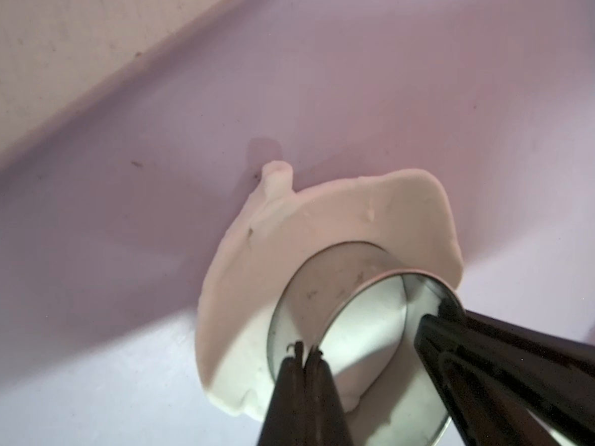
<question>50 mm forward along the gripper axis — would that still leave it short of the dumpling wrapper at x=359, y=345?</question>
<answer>No</answer>
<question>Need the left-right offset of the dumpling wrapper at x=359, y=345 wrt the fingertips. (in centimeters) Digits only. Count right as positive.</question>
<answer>2.2</answer>
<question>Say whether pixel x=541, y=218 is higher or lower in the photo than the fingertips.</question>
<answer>Higher</answer>
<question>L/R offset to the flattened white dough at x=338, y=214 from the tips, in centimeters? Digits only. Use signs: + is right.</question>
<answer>1.3</answer>
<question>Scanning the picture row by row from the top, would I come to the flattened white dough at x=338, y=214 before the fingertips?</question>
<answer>Yes</answer>
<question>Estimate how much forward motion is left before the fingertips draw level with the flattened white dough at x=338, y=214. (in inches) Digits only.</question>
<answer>1.4</answer>
